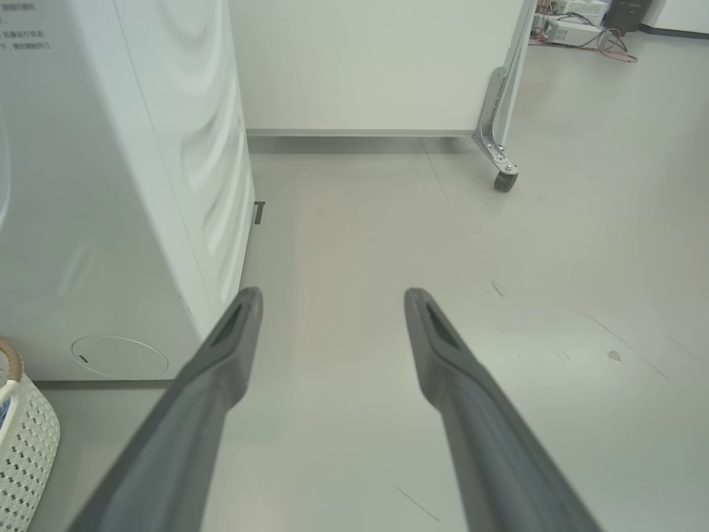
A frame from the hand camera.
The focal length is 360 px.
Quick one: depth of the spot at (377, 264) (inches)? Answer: about 27.2 inches
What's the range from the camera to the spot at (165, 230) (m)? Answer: about 0.302 metres
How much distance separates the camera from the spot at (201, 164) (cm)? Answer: about 41.5 centimetres
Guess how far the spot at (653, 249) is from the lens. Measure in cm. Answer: about 78.6 centimetres
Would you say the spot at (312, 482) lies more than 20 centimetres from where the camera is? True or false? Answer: true
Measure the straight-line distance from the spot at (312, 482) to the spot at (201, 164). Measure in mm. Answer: about 394 millimetres
